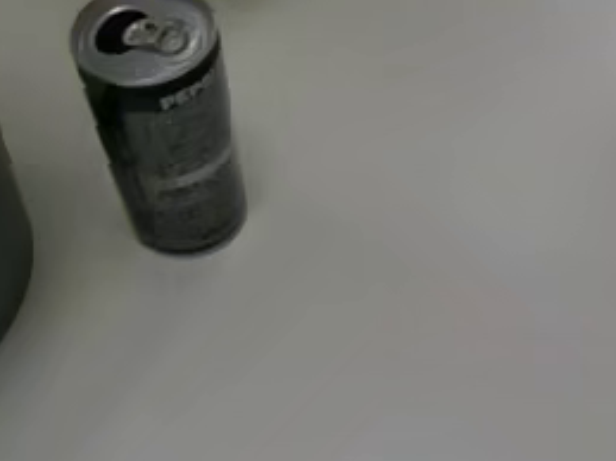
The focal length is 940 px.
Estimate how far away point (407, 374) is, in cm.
37.2
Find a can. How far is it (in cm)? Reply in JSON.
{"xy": [155, 86], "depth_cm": 32.0}
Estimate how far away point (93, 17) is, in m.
0.336
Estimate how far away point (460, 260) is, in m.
0.400
